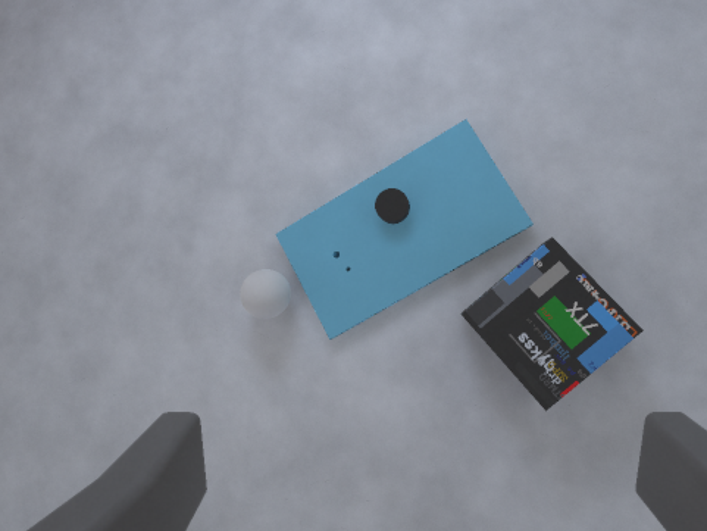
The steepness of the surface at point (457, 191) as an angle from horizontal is 0°.
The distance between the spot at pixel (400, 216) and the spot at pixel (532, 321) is 0.13 meters.
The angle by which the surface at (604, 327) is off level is 0°.
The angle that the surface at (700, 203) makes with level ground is 0°.
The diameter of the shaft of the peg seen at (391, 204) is 0.03 meters.
